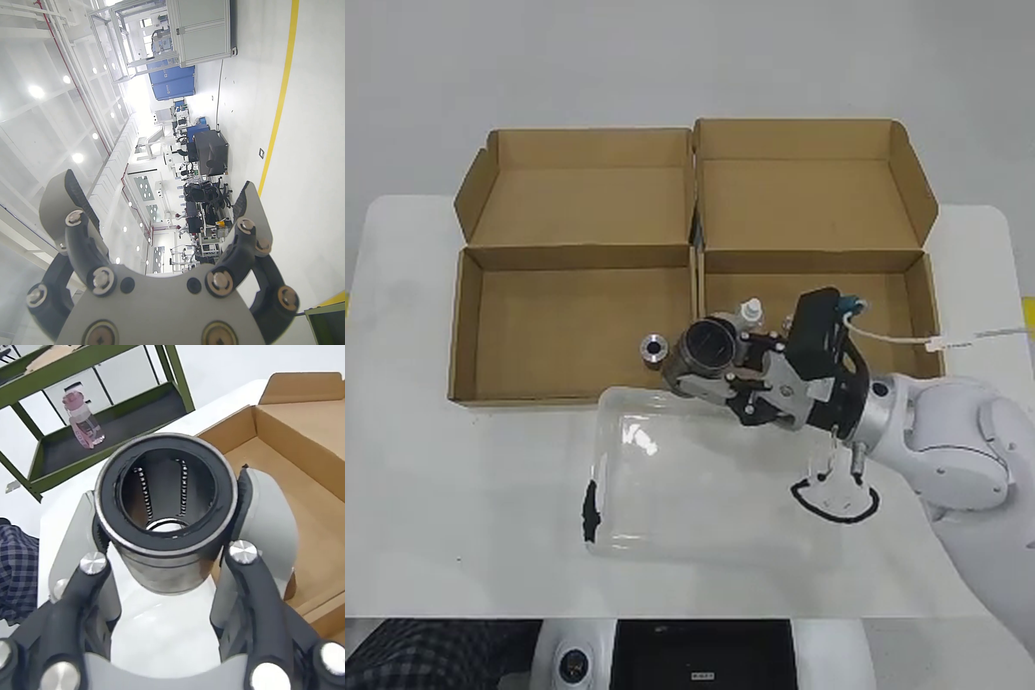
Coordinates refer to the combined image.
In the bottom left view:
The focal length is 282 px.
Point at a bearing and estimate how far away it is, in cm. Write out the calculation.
Position in the image: (159, 570)
Endpoints: (113, 544), (233, 470)
Size in pixels = √((233 − 113)² + (544 − 470)²) = 141 px
True size ≈ 5.3 cm
Distance = focal length × true size ÷ size in pixels = 282 × 5.3 ÷ 141 = 10.6 cm
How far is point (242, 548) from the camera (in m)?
0.09
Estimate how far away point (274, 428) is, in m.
0.45
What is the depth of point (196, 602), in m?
0.36
